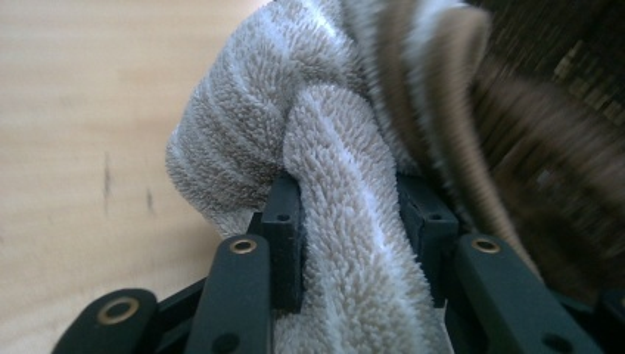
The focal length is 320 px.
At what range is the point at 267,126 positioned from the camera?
0.10 meters

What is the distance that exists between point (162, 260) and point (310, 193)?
10.7cm

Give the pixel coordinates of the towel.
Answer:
(243, 117)

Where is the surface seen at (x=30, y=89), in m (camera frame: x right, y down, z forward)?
(-0.184, -0.057, 0.207)

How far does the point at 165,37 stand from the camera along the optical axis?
10.90 inches

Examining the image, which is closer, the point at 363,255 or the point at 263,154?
the point at 363,255

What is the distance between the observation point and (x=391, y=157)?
0.10m

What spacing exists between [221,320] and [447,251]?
0.176 feet

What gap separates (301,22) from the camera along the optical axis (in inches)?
3.77

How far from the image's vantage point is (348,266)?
3.01 inches

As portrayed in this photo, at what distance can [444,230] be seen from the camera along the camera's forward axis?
76mm

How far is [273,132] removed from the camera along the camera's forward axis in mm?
99

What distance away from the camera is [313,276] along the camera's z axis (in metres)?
0.08

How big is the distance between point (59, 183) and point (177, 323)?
0.15 m

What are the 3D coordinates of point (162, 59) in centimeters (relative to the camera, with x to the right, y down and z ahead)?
(-12.0, -9.4, 25.7)

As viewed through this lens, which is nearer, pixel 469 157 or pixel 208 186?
pixel 469 157

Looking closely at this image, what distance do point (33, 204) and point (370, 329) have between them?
0.588 ft

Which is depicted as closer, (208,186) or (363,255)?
(363,255)
